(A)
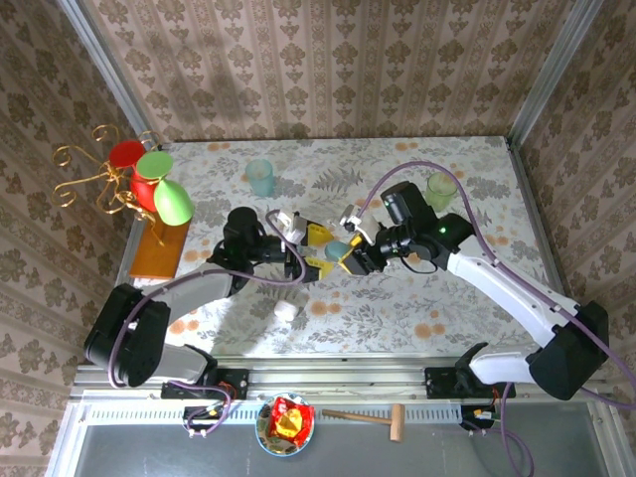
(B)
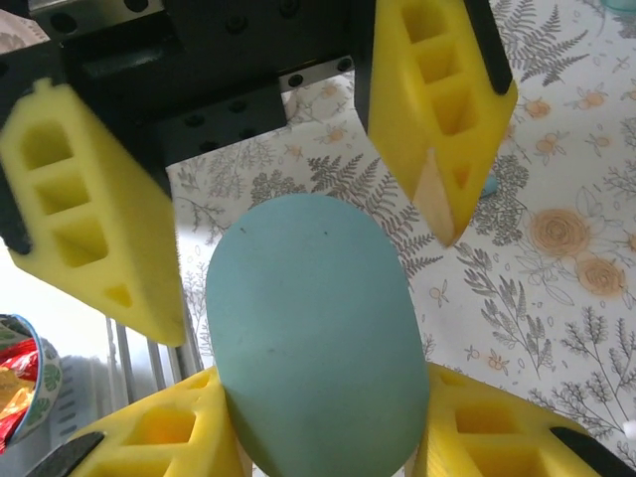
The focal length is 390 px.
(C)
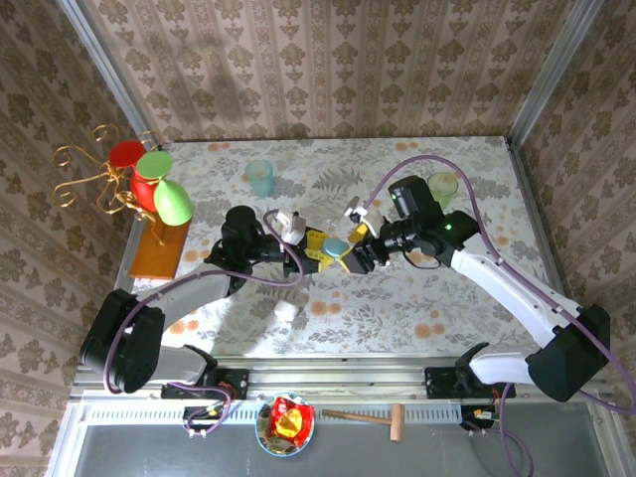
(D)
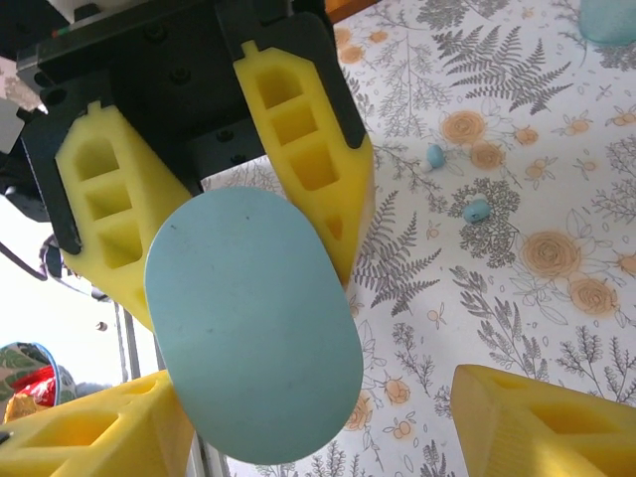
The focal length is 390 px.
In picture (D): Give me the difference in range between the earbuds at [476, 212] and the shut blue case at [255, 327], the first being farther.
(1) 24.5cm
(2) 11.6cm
(1)

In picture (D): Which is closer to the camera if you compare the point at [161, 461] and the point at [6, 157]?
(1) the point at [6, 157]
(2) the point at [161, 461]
(2)

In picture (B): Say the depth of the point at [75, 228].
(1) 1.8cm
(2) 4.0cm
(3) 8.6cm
(3)

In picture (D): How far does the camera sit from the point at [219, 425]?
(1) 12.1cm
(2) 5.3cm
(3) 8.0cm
(3)

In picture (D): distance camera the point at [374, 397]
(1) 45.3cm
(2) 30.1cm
(2)

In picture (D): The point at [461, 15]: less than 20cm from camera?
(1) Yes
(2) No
(2)

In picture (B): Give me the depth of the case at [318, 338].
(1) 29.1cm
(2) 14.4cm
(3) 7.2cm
(3)

